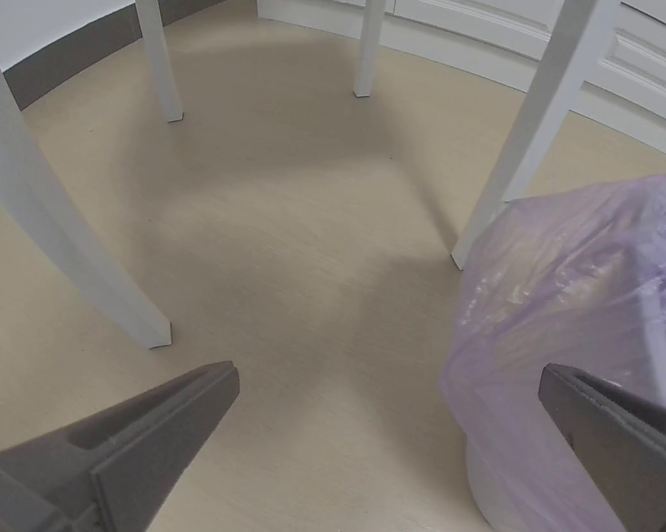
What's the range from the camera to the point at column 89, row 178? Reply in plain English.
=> Looks like 16.7 in.
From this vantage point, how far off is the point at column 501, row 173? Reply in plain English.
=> I'd say 9.7 in.
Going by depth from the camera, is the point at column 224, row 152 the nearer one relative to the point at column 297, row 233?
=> No
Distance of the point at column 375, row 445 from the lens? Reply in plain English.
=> The point at column 375, row 445 sits about 10.7 in away.
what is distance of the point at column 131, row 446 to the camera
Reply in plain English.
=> About 2.3 in from the camera.
